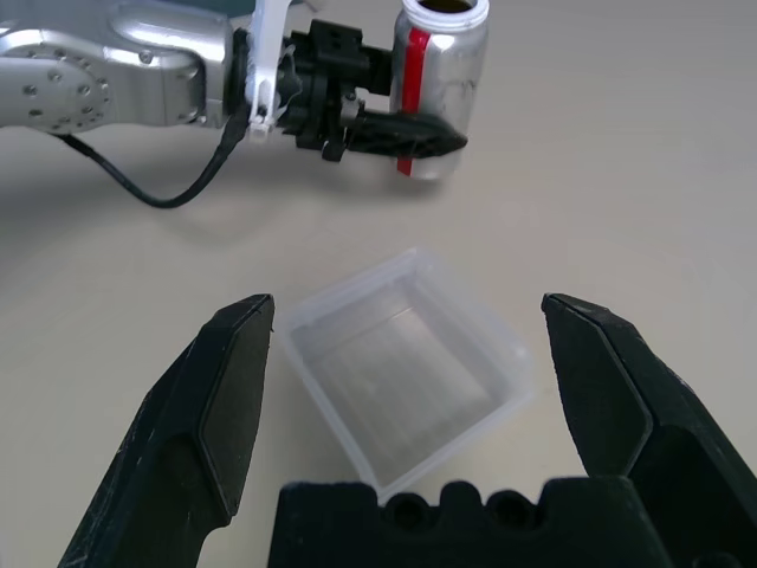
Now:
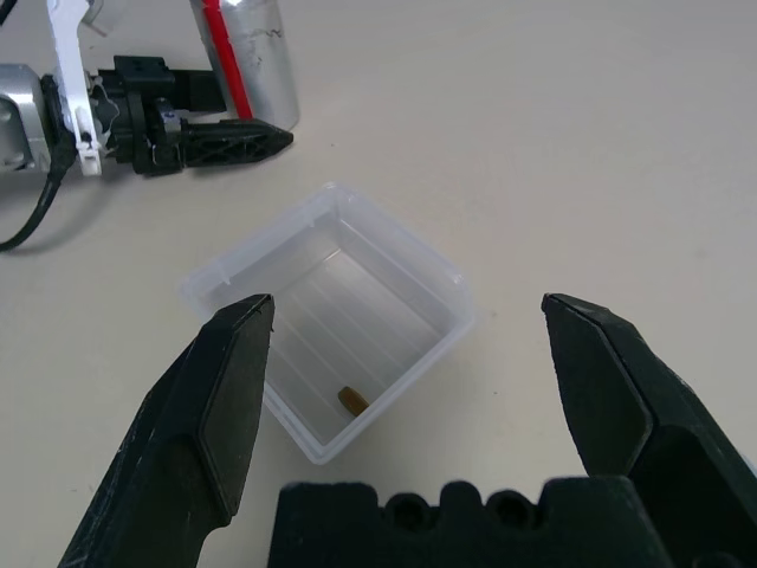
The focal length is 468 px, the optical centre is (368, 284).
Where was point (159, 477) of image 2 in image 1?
on the gripper
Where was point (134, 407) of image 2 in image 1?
hidden
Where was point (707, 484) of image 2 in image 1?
on the gripper
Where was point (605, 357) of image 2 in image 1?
on the gripper
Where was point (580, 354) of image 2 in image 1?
on the gripper
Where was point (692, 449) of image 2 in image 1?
on the gripper
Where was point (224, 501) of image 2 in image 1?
on the gripper
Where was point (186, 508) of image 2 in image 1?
on the gripper
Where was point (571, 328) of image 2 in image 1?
on the gripper
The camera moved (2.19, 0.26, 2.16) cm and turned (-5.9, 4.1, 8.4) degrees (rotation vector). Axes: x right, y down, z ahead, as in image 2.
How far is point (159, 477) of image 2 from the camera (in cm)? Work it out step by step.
Same point in image 1: it moves with the camera, so can't triangulate
Depth by eye ≈ 7.0 cm
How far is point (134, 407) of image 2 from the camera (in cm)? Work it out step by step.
Same point in image 1: hidden, so can't triangulate
Depth by eye ≈ 24.4 cm
